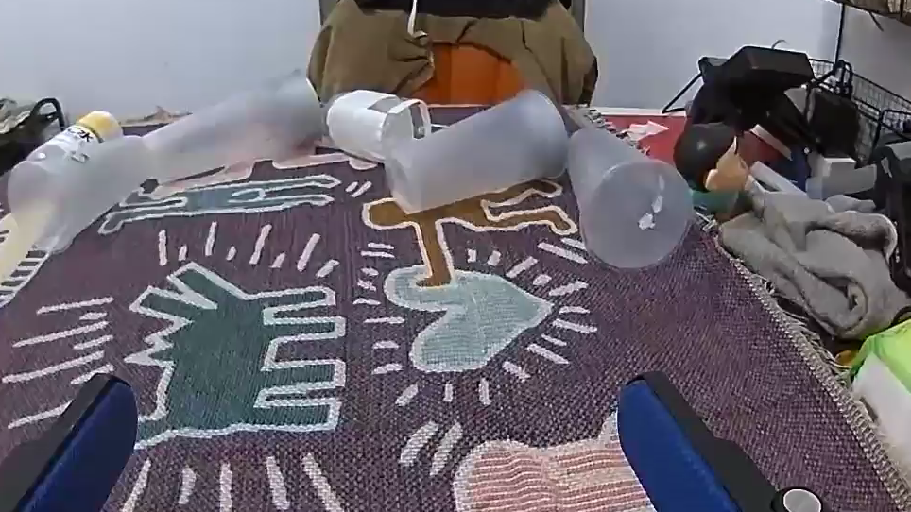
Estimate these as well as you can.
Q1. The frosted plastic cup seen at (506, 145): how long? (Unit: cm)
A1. I make the frosted plastic cup seen at (506, 145) about 16.3 cm.

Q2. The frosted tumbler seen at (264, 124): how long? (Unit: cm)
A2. I make the frosted tumbler seen at (264, 124) about 18.8 cm.

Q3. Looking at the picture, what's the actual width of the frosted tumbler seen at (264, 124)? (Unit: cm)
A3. Just about 7.2 cm.

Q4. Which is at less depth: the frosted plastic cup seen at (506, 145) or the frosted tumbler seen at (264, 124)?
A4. The nearer one is the frosted plastic cup.

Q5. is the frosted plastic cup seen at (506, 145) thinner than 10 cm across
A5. yes

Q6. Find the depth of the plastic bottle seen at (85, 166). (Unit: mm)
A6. Looks like 484 mm.

